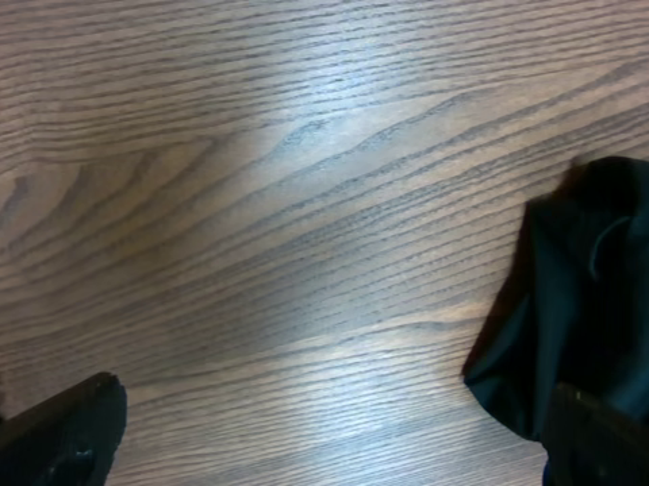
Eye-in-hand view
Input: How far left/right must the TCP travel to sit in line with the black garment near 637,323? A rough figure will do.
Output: About 0.15 m to the right.
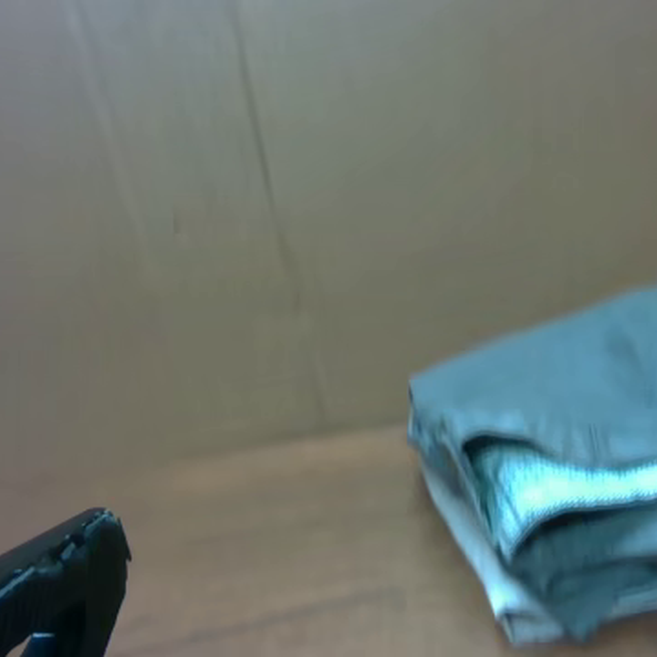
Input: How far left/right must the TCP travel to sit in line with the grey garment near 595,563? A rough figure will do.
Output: About 0.10 m to the right.
